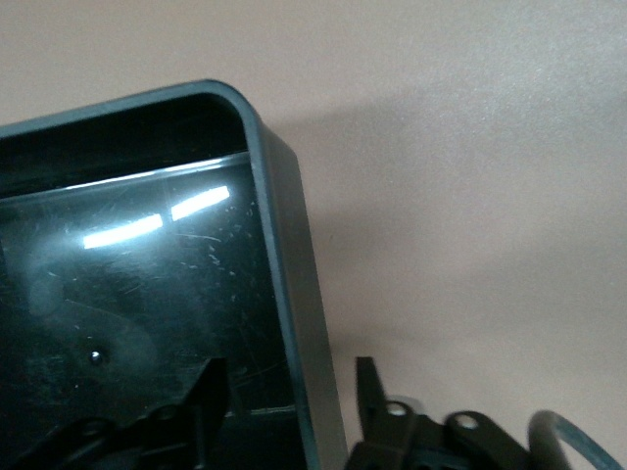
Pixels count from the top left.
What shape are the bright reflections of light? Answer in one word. Rectangular
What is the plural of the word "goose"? Geese
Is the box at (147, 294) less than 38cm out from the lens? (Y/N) Y
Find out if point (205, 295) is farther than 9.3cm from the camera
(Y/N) Y
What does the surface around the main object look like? It is a plain, pale beige or greyish surface with soft shadows on it.
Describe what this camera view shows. A dark, open container with a rounded corner and a shiny, scratched inside takes up the left of the view. Black gripper fingers reach in from the bottom edge, and a dark cable curves at the lower right. The rest of the view is a plain, pale surface with soft shadows.
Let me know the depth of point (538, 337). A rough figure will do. 20cm
